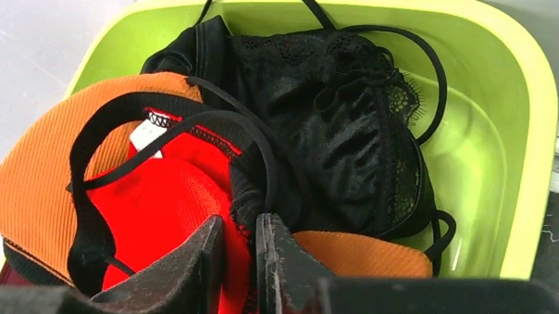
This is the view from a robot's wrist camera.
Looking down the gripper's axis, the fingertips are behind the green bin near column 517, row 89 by 4 centimetres.
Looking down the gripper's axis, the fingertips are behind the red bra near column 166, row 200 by 2 centimetres.
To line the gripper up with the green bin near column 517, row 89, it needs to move 11 centimetres to the right.
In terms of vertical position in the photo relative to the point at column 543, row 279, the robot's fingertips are further up.
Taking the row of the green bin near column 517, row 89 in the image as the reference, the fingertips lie below it.
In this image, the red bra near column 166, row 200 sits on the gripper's left.
